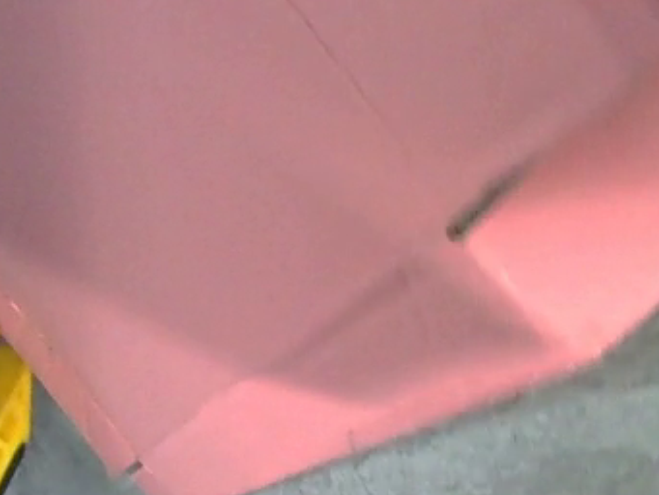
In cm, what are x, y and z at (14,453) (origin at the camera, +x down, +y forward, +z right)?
(8.1, 29.6, -12.4)

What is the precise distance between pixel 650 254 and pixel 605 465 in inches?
1.93

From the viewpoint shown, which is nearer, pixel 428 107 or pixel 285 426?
pixel 428 107

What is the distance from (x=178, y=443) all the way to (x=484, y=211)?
154 mm

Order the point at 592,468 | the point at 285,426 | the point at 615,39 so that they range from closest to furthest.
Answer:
the point at 615,39 → the point at 592,468 → the point at 285,426

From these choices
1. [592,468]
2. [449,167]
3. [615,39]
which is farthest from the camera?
[592,468]

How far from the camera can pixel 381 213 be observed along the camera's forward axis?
104mm

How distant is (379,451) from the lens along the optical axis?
167mm

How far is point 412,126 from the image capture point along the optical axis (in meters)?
0.09

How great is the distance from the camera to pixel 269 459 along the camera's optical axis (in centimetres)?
18.7

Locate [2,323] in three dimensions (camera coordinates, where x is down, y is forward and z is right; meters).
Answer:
(0.027, 0.267, -0.113)

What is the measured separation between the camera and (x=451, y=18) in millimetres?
79

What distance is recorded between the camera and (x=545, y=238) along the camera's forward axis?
9.2cm

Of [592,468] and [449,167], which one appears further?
[592,468]

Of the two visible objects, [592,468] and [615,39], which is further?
[592,468]

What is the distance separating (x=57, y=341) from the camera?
0.24 metres

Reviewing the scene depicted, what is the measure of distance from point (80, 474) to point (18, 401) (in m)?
0.06

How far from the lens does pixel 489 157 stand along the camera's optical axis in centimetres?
8.4

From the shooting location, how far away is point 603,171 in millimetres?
86

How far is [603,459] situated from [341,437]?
56 mm

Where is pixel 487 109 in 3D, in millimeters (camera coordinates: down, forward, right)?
(-15, 82, 17)
